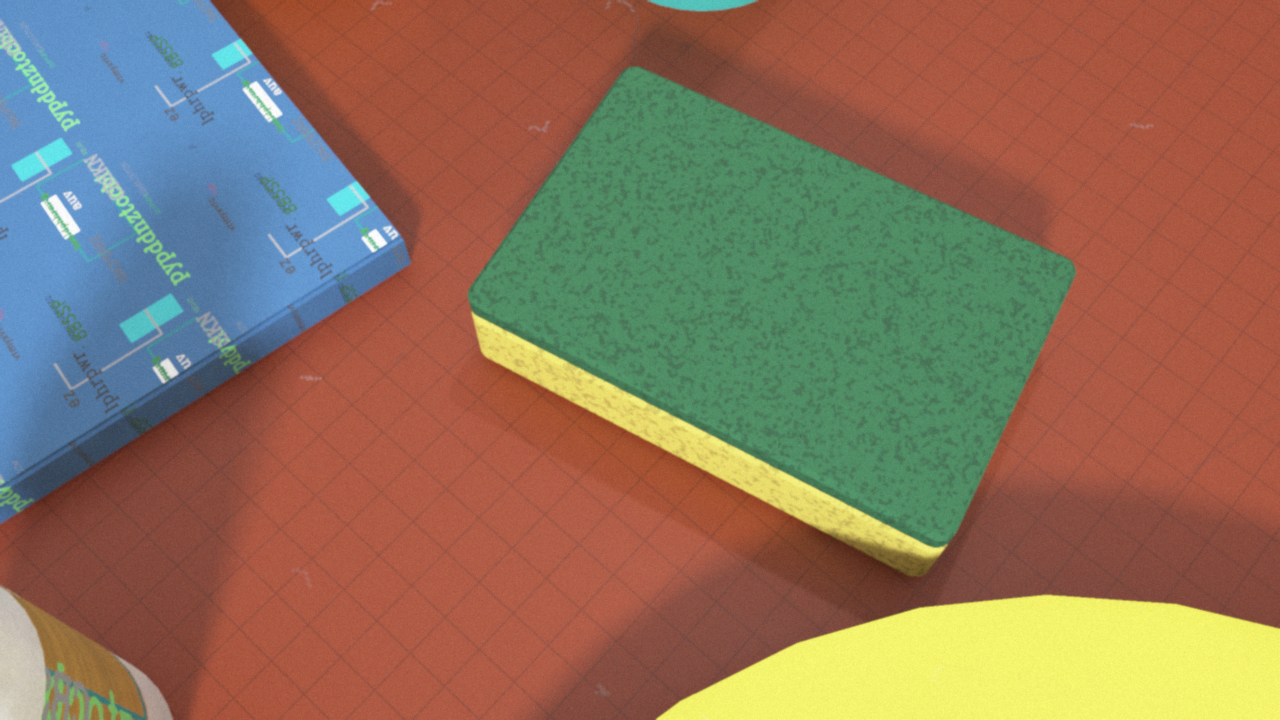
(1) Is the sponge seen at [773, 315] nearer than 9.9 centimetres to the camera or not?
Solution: No.
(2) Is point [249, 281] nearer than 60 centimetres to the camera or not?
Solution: Yes.
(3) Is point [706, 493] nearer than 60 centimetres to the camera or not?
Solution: Yes.
